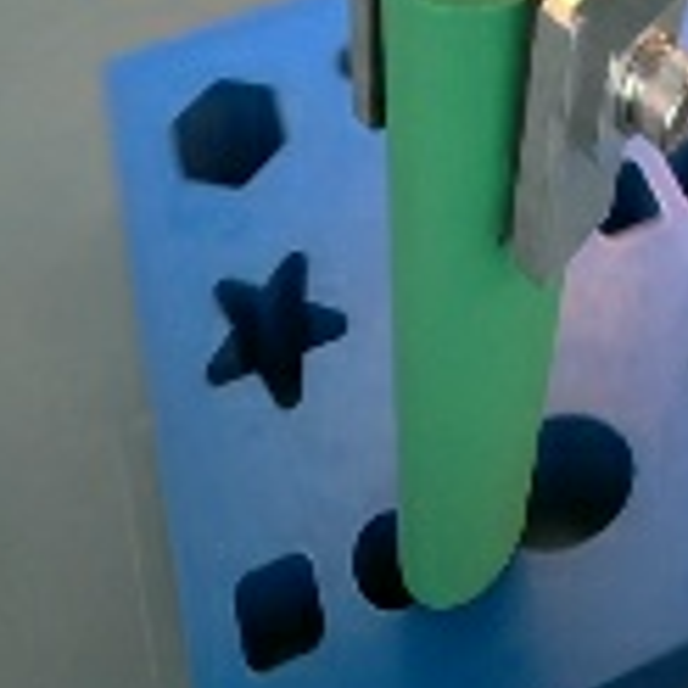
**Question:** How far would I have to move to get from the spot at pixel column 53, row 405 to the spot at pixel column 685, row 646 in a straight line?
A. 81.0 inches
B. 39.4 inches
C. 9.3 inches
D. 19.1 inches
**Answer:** C

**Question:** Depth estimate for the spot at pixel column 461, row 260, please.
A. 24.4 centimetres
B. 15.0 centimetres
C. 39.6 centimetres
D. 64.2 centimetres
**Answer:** B

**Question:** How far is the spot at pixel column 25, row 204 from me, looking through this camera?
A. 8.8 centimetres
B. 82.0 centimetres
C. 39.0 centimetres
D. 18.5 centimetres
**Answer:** C

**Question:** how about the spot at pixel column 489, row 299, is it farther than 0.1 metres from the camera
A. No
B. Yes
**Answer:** B

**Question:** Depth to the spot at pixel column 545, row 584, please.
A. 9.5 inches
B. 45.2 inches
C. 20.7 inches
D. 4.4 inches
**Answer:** A

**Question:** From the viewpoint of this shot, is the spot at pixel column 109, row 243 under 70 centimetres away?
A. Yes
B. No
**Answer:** A

